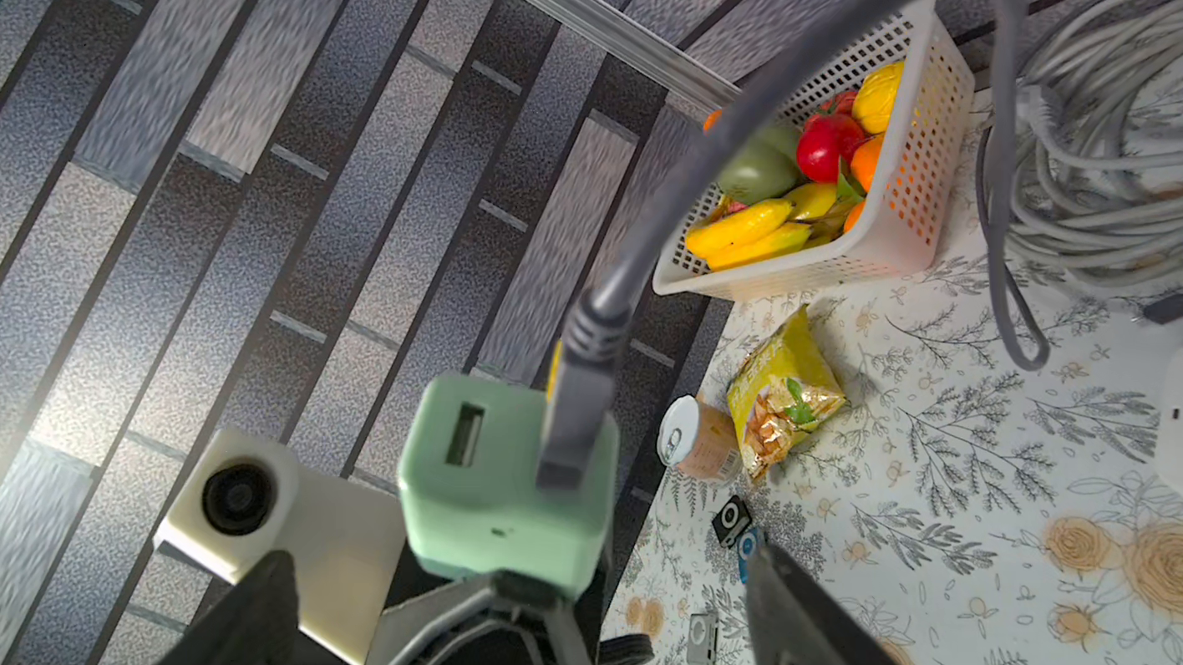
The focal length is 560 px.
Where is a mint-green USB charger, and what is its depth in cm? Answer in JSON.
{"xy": [483, 521], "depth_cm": 10.4}
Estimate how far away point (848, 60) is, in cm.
59.5
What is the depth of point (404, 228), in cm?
72.9
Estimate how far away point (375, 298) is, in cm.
72.0
